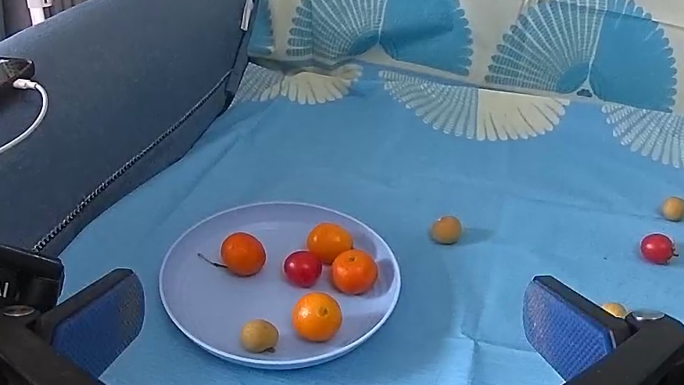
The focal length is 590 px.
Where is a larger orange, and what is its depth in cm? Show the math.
Location: (316, 316)
Edge pixels: (291, 316), (342, 316)
Span in the image = 342 - 291 = 51 px
Real span ≈ 3.6 cm
Distance = focal length * real span / span in the image = 590 * 3.6 / 51 = 41.6 cm
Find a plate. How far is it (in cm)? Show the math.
Location: (208, 301)
Edge pixels: (159, 285), (399, 285)
Span in the image = 399 - 159 = 240 px
Real span ≈ 19.2 cm
Distance = focal length * real span / span in the image = 590 * 19.2 / 240 = 47.2 cm
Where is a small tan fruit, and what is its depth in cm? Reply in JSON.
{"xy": [447, 231], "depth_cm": 53.1}
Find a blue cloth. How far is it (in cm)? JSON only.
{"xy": [564, 203], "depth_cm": 57.6}
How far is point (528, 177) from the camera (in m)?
0.617
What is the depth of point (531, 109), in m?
0.725
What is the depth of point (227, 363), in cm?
40.1
